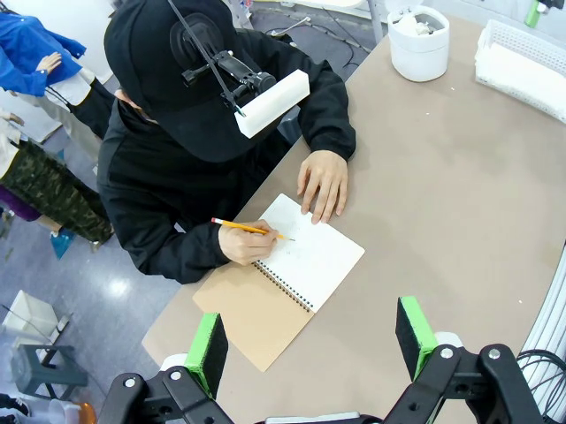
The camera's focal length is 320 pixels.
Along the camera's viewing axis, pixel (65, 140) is 2727 millimeters out.
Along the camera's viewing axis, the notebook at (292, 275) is 568 millimeters out.
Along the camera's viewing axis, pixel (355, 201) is 589 millimeters out.
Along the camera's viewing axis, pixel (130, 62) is 338 millimeters out.
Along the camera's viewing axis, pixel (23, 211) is 1521 millimeters out.
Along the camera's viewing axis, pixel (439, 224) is 522 millimeters out.
